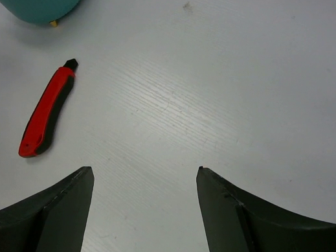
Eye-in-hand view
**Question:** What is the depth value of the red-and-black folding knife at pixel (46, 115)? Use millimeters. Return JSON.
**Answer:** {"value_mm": 351}

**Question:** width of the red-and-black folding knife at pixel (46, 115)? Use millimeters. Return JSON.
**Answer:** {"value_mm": 33}

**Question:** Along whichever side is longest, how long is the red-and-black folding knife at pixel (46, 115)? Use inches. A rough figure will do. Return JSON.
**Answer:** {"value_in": 6}

